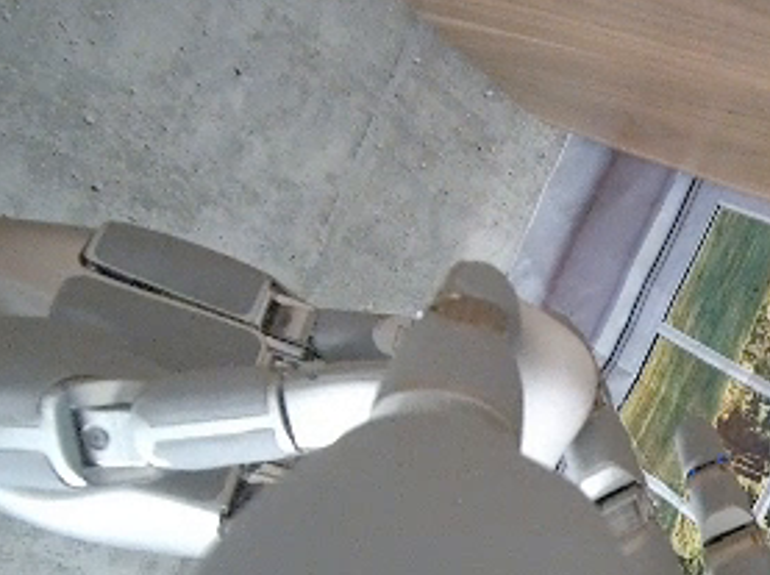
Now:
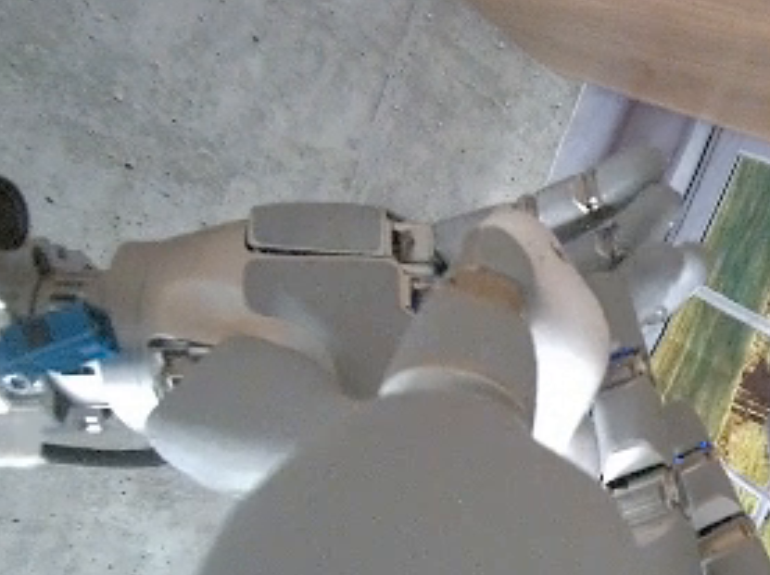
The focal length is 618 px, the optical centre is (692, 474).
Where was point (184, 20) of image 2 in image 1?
[165, 50]
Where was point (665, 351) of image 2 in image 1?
[640, 395]
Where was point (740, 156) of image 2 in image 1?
[719, 207]
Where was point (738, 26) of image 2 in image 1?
[715, 75]
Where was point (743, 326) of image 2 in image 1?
[719, 373]
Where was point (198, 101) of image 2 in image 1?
[173, 128]
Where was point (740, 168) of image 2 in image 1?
[719, 218]
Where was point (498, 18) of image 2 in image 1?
[486, 66]
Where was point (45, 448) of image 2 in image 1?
moved
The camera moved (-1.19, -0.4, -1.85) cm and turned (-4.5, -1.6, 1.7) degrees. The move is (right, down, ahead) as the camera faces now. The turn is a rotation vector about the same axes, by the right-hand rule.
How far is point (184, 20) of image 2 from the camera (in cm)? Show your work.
Match in image 1: (165, 50)
Lens distortion: small, but non-square pixels can throw off triangulation
Estimated depth ≈ 56.9 cm
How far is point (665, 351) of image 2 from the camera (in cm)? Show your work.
Match in image 1: (640, 395)
Lens distortion: small, but non-square pixels can throw off triangulation
Estimated depth ≈ 66.0 cm
